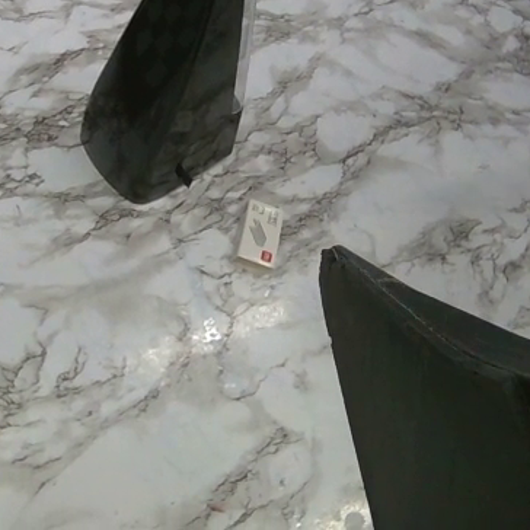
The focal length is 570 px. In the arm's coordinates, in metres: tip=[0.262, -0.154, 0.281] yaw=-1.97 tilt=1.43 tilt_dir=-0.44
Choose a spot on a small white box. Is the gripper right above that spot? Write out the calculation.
Small white box: pixel (259, 238)
Going straight down, the gripper lands at: (71, 422)
Offset right in the picture: about 0.132 m
Offset up in the picture: about 0.139 m
Picture right, in the arm's axes = (cos(yaw), sin(yaw)) = (cos(-1.97), sin(-1.97)) = (-0.389, -0.921)
Picture up, in the arm's axes = (-sin(yaw), cos(yaw)) = (0.921, -0.389)
Move = offset right * picture right + offset up * picture up = 0.132 * (-0.389, -0.921) + 0.139 * (0.921, -0.389) = (0.077, -0.176) m
New position = tip + move = (0.262, -0.154) + (0.077, -0.176) = (0.339, -0.330) m
Distance to move = sqrt(0.077^2 + (-0.176)^2) = 0.192 m
Lined up (within 0.02 m)? 0.192 >= 0.02, so no
